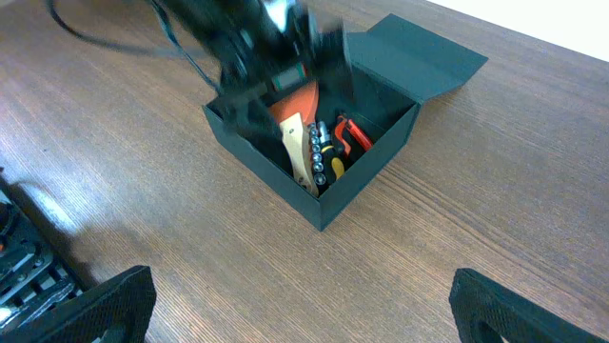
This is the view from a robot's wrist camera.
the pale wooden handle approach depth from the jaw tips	12.9 in
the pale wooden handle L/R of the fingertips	left
